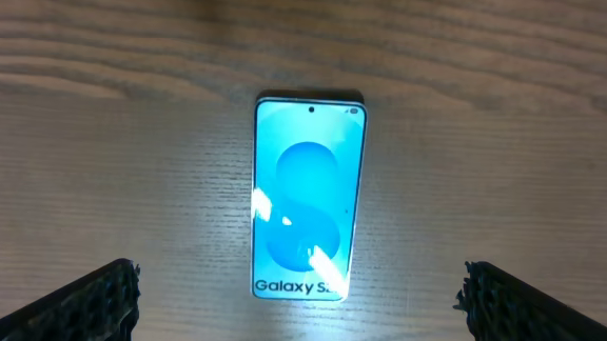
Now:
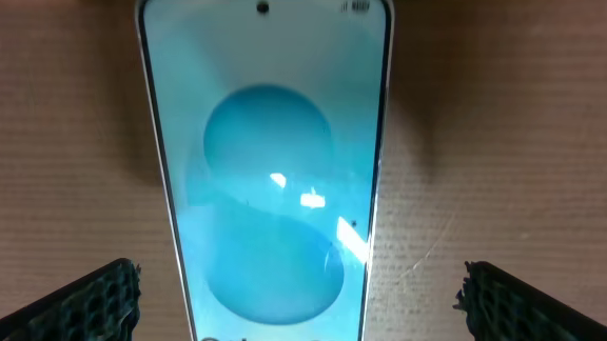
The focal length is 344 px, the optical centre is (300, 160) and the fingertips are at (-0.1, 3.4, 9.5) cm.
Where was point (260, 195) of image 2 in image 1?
[300, 194]
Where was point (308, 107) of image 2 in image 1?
[328, 152]
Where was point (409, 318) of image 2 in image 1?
[373, 272]
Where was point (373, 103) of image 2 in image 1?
[357, 154]
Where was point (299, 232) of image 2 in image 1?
[318, 215]
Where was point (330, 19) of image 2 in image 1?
[340, 116]
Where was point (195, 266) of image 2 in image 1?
[261, 234]
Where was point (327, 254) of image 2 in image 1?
[332, 228]
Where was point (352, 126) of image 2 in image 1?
[347, 163]
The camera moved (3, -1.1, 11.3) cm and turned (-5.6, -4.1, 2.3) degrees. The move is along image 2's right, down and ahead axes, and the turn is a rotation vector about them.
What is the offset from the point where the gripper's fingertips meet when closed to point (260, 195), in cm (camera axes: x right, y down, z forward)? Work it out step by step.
In image 1: (300, 194)
Lens distortion: small
Without the rotation = (300, 194) rotated by (5.6, 4.1, -2.3) degrees = (325, 160)
Shift in x = 325 - 260 = 65 px
Pixels from centre = 325 - 300 = 25 px
Depth = (focal length * move right - pixels from centre * move ahead) / shift = (344 * 3 - 25 * 11.3) / 65 = (1032 - 282.5) / 65 = 749.5 / 65 = 11.5 cm
Right of the camera = (x - centre x) * depth / focal length = (260 - 300) * 11.5 / 344 = -1.3 cm
Down from the camera = (y - centre y) * depth / focal length = (195 - 160) * 11.5 / 344 = 1.2 cm
Offset = (right, down, depth) - fingertips = (-1.3, 1.2, 11.5) - (-0.1, 3.4, 9.5) = (-1.2, -2.2, 2.0) cm
Between the fingers? no
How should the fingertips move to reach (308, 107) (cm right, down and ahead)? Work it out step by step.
In image 1: (328, 152)
Lens distortion: small
Without the rotation = (328, 152) rotated by (5.6, 4.1, -2.3) degrees = (352, 116)
Shift in x = 352 - 308 = 44 px
Pixels from centre = 352 - 300 = 52 px
Depth = (focal length * move right - pixels from centre * move ahead) / shift = (344 * 3 - 52 * 11.3) / 44 = (1032 - 587.6) / 44 = 444.4 / 44 = 10.1 cm
Right of the camera = (x - centre x) * depth / focal length = (308 - 300) * 10.1 / 344 = 0.2 cm
Down from the camera = (y - centre y) * depth / focal length = (107 - 160) * 10.1 / 344 = -1.6 cm
Offset = (right, down, depth) - fingertips = (0.2, -1.6, 10.1) - (-0.1, 3.4, 9.5) = (0.3, -5.0, 0.6) cm
Between the fingers? no
